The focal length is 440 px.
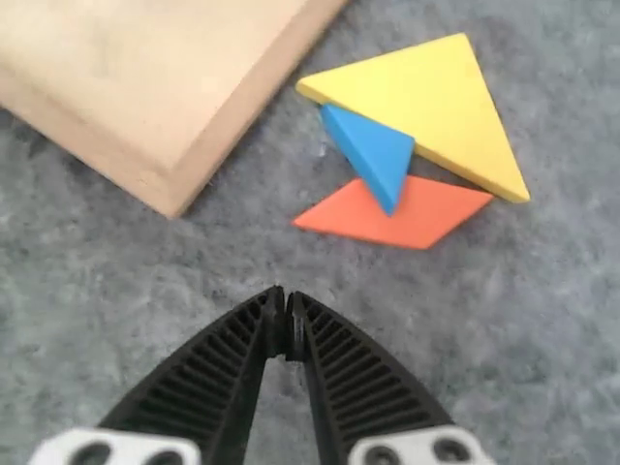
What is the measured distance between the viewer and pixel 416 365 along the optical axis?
0.511 feet

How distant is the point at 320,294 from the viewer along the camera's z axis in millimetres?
152

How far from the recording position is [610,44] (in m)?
0.188

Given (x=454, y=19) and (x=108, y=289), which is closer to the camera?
(x=108, y=289)

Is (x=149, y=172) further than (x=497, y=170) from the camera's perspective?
No

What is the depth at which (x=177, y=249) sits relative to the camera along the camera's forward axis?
5.73 inches

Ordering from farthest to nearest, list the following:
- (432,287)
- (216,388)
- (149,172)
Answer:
(432,287) > (149,172) > (216,388)

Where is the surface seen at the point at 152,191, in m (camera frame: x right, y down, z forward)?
(-0.048, -0.012, 0.137)

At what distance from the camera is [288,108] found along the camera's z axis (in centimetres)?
15.7

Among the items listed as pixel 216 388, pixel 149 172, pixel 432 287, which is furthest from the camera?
pixel 432 287

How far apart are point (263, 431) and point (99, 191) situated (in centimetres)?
9.4

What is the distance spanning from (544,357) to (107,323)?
0.508 feet

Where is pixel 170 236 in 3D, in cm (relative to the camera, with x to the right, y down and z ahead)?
(-4.5, 0.3, 14.6)

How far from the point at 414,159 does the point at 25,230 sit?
133 millimetres

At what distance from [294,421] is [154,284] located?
0.211 feet

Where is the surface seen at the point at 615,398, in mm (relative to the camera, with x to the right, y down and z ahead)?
(119, 65, 168)

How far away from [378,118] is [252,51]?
0.050 meters

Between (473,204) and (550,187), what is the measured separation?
0.129 ft

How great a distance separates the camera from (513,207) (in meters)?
0.170

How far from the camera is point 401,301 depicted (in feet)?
0.518

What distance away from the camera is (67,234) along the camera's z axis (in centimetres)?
14.0

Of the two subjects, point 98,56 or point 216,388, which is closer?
point 216,388

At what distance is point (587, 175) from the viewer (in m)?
0.178
